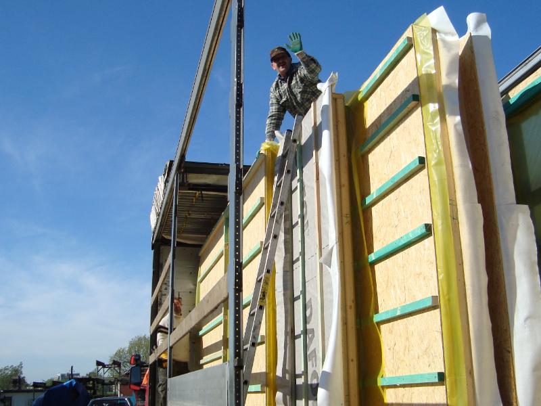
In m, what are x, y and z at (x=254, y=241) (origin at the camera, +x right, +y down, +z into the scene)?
(-0.15, 0.37, 5.56)

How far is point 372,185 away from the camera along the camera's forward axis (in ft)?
12.2

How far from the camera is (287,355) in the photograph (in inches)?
168

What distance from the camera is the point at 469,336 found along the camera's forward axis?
279cm

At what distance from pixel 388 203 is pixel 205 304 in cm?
236

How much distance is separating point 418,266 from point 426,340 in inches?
15.2

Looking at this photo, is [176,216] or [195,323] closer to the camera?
[195,323]

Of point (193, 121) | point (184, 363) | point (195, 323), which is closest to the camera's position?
point (195, 323)

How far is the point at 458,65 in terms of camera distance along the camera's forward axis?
3.23 m

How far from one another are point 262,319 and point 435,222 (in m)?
1.85

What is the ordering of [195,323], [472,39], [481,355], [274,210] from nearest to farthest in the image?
[481,355]
[472,39]
[274,210]
[195,323]

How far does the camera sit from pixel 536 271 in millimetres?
2760

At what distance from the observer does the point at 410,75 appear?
3.43 meters

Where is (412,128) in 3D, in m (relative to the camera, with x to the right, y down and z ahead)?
(0.82, -0.43, 3.33)

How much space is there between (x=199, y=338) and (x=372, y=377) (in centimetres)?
580

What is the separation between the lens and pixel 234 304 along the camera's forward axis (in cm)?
399

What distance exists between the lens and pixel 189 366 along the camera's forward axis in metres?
8.88

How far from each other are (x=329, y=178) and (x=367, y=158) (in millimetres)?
290

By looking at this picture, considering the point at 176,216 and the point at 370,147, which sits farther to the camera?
the point at 176,216

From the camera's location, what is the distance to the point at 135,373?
10430 millimetres

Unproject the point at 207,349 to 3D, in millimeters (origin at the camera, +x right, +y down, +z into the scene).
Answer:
(-894, 2071, 8203)

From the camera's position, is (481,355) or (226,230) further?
(226,230)

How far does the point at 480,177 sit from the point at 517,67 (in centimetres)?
88
